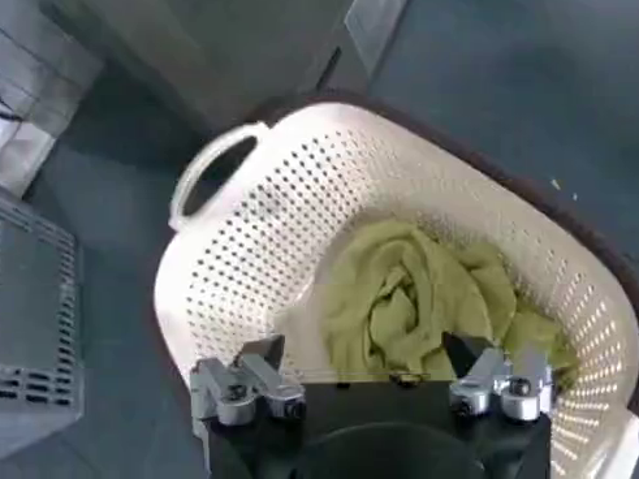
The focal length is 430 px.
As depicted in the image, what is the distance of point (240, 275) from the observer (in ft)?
1.33

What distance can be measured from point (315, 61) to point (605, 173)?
310mm

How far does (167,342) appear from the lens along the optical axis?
1.141 feet

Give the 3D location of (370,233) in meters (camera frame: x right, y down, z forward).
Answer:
(0.047, -0.005, 0.394)

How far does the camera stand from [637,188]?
0.36m

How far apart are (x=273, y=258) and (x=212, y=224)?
2.88 inches

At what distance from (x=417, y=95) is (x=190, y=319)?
0.36 m

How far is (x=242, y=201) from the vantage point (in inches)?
14.80

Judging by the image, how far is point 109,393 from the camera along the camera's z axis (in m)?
0.51

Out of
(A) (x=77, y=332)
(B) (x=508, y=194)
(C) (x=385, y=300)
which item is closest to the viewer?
(B) (x=508, y=194)

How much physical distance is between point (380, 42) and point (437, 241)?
29.2 cm

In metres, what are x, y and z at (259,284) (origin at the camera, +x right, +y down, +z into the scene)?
(-0.057, 0.043, 0.419)

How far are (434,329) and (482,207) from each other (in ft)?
0.35

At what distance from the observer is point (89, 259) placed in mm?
612

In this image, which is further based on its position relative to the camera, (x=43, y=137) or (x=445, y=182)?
(x=43, y=137)

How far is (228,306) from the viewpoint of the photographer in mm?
404

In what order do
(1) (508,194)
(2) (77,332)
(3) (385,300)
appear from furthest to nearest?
1. (2) (77,332)
2. (3) (385,300)
3. (1) (508,194)

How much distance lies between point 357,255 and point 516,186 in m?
0.17

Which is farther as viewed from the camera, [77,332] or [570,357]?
[77,332]

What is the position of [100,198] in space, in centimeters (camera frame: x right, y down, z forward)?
(-32.1, -6.0, 65.5)

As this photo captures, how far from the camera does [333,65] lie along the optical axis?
0.48 m

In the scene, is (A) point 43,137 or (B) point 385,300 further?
(A) point 43,137

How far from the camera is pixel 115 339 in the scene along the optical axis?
1.754 feet
